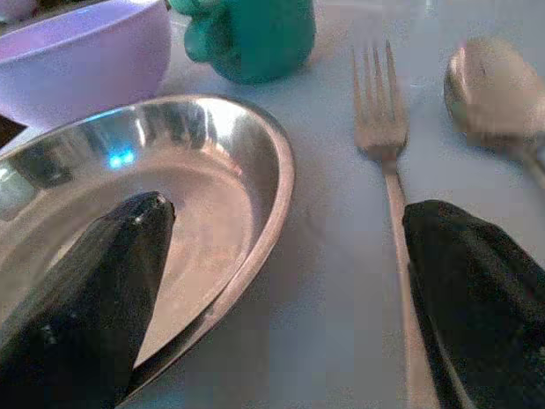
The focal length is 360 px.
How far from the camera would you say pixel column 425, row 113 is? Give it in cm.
Pixel column 425, row 113 is at a depth of 15.6 centimeters.

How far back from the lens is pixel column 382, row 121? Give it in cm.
The distance between the lens and pixel column 382, row 121 is 15.6 centimeters.

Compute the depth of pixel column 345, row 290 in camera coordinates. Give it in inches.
From the viewpoint of this photo, pixel column 345, row 290 is 4.1 inches away.

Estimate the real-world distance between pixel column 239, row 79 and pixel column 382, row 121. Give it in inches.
distance from pixel column 239, row 79 to pixel column 382, row 121 is roughly 3.9 inches

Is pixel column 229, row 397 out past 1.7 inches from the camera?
yes

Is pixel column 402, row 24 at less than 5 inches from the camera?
no

